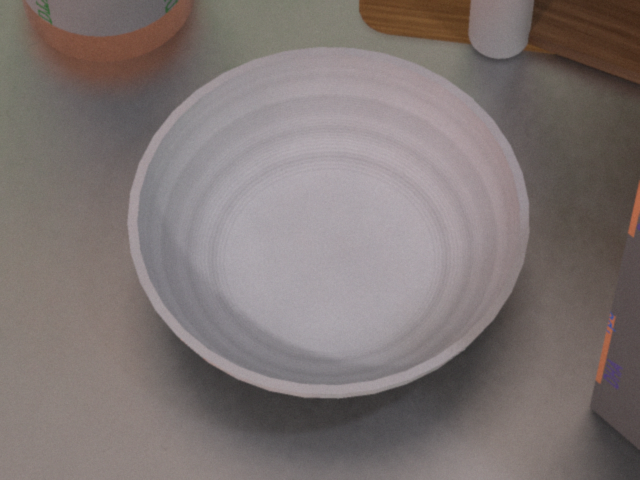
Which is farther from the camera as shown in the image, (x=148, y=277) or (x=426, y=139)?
(x=426, y=139)

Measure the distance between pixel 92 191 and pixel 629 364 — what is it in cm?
19.1

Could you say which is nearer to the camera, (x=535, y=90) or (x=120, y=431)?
(x=120, y=431)

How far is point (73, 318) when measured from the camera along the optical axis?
68.5 cm

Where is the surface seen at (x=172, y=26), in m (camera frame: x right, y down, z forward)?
(-0.050, -0.072, 0.734)

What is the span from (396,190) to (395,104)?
28mm

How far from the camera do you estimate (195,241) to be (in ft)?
2.255

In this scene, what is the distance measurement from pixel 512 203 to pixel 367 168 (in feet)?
0.188

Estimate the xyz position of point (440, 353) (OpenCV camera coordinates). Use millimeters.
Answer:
(36, 34, 640)

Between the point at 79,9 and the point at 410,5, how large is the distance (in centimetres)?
11.5

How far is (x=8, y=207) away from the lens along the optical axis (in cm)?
70.6

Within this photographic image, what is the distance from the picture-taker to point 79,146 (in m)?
0.717

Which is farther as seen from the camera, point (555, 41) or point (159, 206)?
point (555, 41)

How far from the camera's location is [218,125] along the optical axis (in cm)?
69.5

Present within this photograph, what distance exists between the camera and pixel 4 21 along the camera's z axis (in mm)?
742

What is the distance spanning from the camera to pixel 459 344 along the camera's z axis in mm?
641

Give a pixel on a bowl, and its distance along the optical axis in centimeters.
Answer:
(328,221), 69.7 centimeters

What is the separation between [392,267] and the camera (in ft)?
2.258
